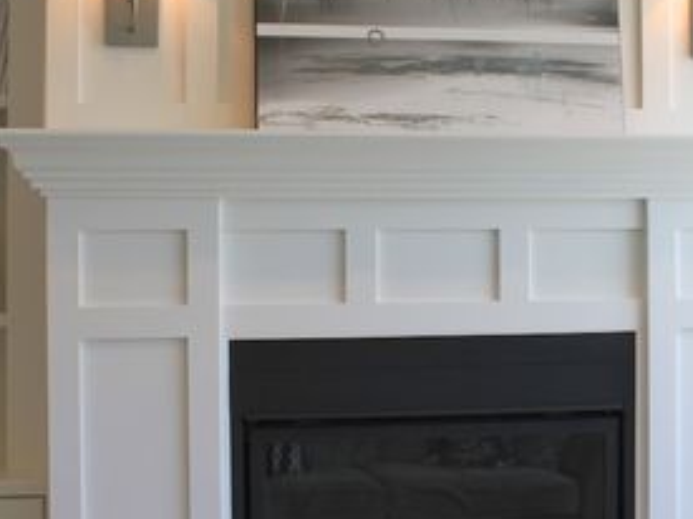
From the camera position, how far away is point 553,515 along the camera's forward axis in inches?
126

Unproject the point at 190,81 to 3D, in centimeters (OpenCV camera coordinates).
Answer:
(-34, -39, 303)

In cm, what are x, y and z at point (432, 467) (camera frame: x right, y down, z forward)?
(20, 48, 317)

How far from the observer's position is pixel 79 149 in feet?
9.43

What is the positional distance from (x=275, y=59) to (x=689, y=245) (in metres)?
1.04

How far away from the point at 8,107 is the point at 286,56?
0.78 meters

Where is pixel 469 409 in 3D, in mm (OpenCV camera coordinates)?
(279, 337, 3100)

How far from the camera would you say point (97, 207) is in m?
2.96

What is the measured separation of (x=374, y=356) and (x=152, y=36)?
853mm

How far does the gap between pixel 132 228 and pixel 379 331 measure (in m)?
0.58

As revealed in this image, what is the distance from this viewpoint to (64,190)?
294cm

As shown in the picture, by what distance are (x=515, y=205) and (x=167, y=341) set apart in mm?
821

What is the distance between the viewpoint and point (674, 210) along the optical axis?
3.12m

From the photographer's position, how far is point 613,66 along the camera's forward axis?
3.13 meters

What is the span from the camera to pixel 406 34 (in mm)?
3054

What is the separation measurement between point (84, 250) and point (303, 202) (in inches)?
18.7

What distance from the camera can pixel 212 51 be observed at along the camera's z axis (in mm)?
3037

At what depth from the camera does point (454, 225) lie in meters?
3.06
